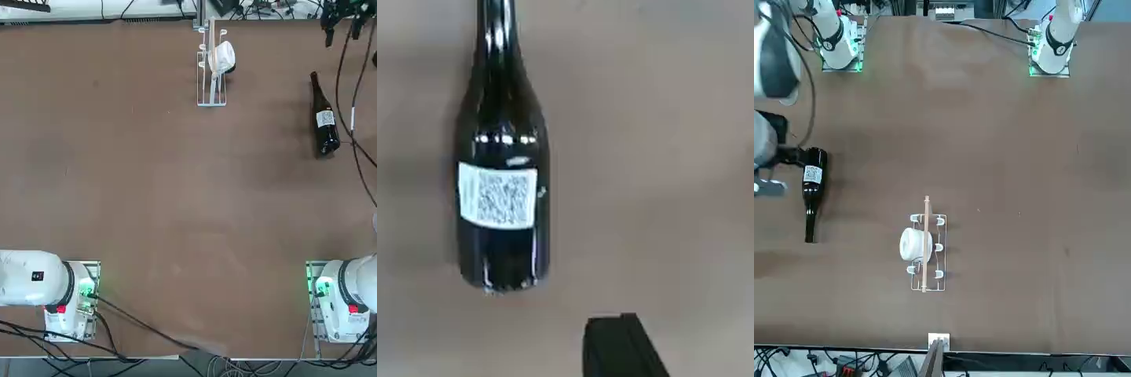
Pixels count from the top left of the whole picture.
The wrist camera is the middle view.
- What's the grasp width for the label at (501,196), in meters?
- 0.064 meters
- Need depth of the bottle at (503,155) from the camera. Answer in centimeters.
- 42.9 centimeters
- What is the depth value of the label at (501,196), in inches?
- 17.1 inches
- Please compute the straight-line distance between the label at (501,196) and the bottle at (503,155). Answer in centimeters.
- 3.4 centimeters
